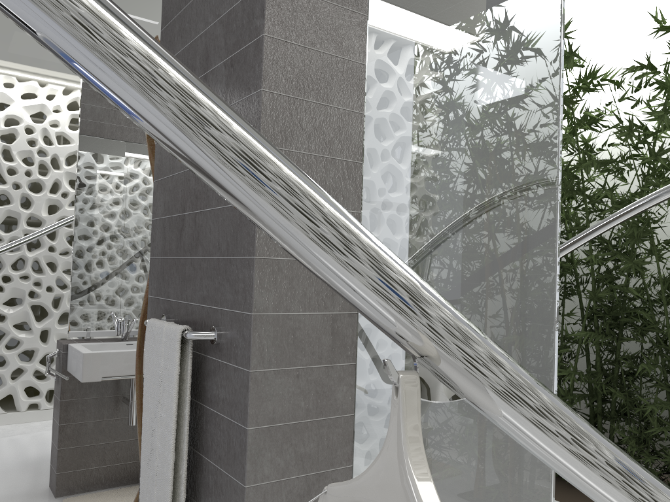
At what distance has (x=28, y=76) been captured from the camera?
523 cm

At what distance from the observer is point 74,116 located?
18.1ft

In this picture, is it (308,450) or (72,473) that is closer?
(308,450)

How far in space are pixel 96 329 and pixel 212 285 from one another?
7.26ft

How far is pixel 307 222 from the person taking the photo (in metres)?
0.46

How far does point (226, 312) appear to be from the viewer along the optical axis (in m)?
1.48

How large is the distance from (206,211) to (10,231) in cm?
551

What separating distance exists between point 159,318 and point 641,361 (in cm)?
372

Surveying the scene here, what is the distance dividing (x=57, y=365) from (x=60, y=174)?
8.74 ft

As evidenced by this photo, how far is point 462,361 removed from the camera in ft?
1.65

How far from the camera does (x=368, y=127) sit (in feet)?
5.13

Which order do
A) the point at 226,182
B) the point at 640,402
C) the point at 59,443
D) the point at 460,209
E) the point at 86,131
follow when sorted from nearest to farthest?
the point at 226,182 < the point at 460,209 < the point at 59,443 < the point at 86,131 < the point at 640,402

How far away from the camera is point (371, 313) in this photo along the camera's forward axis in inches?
19.4

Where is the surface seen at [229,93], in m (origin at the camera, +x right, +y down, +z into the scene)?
(-0.28, -0.42, 1.53)

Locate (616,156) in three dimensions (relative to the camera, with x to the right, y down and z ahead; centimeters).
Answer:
(240, -81, 495)

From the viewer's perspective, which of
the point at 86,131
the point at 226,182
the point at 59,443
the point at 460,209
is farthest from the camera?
the point at 86,131

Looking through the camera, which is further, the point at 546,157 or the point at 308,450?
the point at 546,157

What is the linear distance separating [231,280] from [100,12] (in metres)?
1.09

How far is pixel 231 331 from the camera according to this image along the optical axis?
145cm

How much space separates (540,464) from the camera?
197 centimetres

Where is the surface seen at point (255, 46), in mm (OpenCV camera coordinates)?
(-194, -501, 1418)

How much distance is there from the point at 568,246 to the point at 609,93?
9.06 ft
